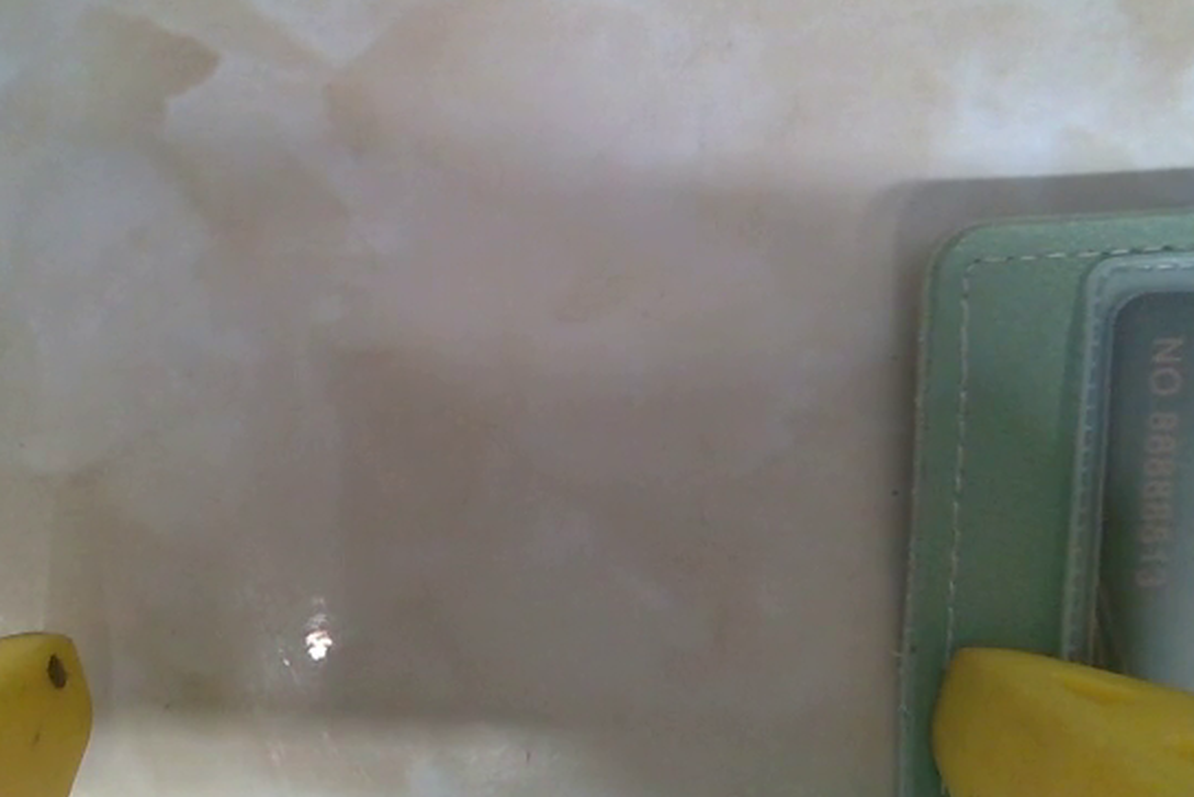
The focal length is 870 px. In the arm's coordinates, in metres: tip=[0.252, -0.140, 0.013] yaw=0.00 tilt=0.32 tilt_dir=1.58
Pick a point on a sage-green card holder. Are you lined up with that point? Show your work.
Sage-green card holder: pixel (1069, 400)
Going straight down, the gripper lands at: (513, 668)
Gap right in the picture ~ 0.054 m
Gap up in the picture ~ 0.033 m
Picture right, in the arm's axes = (cos(yaw), sin(yaw)) = (cos(0.00), sin(0.00)) = (1.000, 0.000)
Picture up, in the arm's axes = (-sin(yaw), cos(yaw)) = (0.000, 1.000)
Move = gap right * picture right + gap up * picture up = 0.054 * (1.000, 0.000) + 0.033 * (0.000, 1.000) = (0.054, 0.033) m
Target = tip + move = (0.252, -0.140) + (0.054, 0.033) = (0.306, -0.107) m
Length of the move = sqrt(0.054**2 + 0.033**2) = 0.063 m
Lined up (within 0.02 m)? 0.063 >= 0.02, so no
